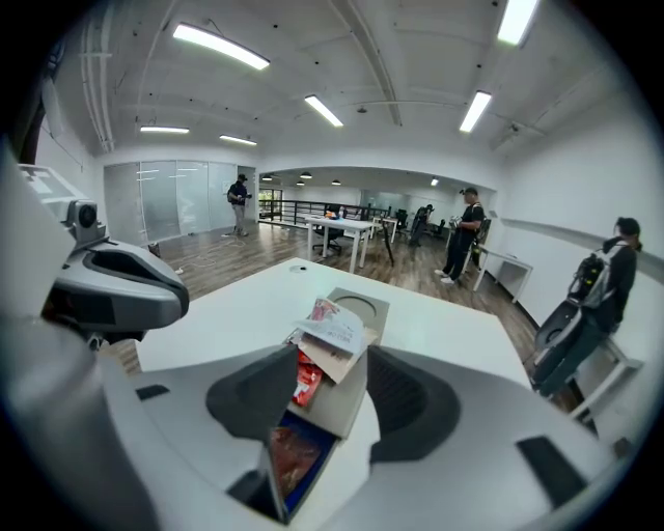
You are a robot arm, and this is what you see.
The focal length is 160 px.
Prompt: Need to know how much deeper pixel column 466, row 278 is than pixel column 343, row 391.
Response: 2.44 m farther.

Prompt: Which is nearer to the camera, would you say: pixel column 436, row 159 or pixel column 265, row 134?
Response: Pixel column 436, row 159, it seems.

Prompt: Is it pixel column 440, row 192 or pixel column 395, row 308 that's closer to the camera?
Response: Closer: pixel column 395, row 308

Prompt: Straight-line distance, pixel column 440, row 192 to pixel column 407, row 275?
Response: I'd say 4.12 m.

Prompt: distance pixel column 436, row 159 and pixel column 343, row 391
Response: About 4.56 m, straight-line.

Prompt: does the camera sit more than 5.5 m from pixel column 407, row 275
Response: no

